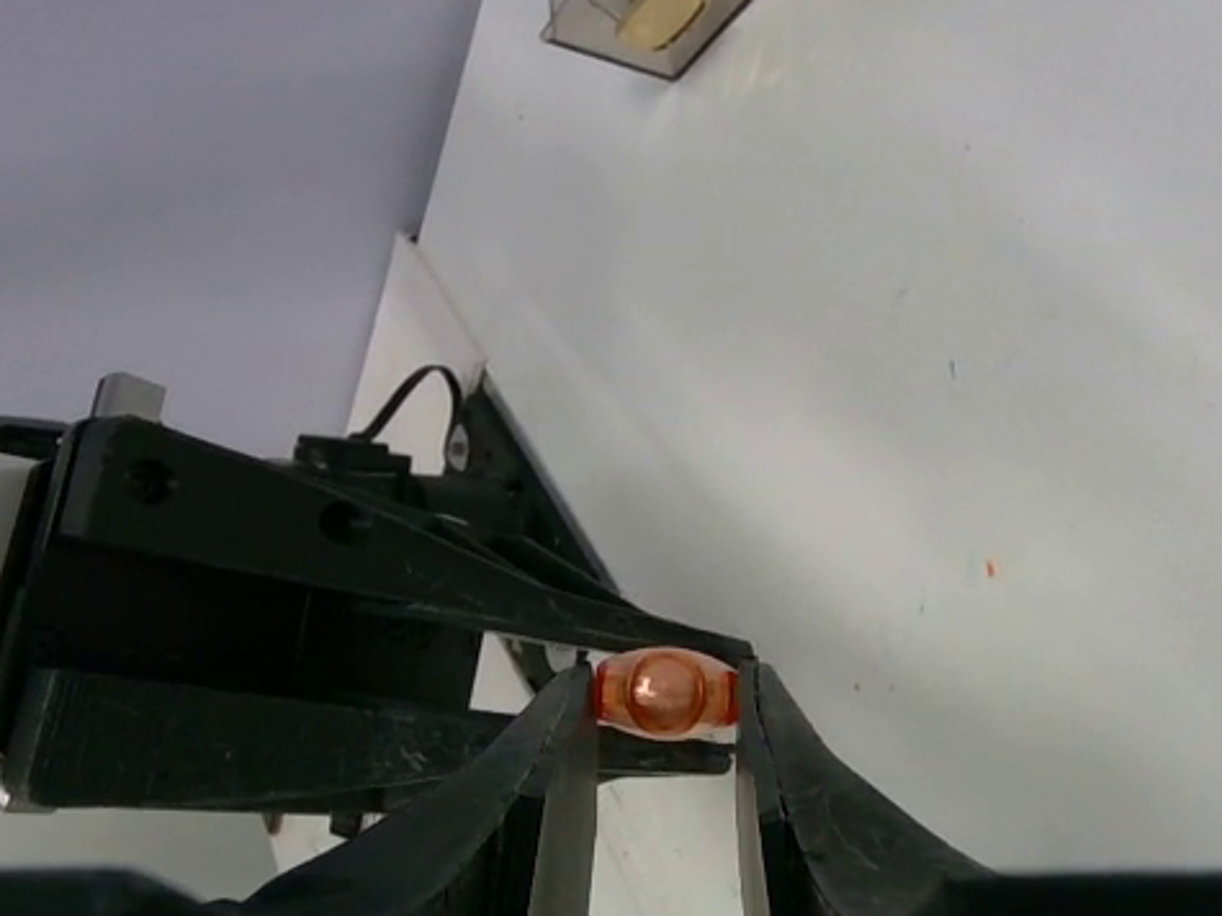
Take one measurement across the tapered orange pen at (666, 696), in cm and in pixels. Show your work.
Physical span ≈ 1.4 cm
Edges: (666, 649), (666, 739)
Span in the image = 739 - 649 = 90 px
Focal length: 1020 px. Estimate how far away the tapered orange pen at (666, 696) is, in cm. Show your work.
Distance from the camera = focal length * physical span / span in the image = 1020 * 1.4 / 90 = 15.9 cm
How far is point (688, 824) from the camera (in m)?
0.432
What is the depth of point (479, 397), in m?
0.593
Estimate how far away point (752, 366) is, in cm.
40.2
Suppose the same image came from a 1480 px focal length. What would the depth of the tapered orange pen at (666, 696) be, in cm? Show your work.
Distance from the camera = focal length * physical span / span in the image = 1480 * 1.4 / 90 = 23.0 cm
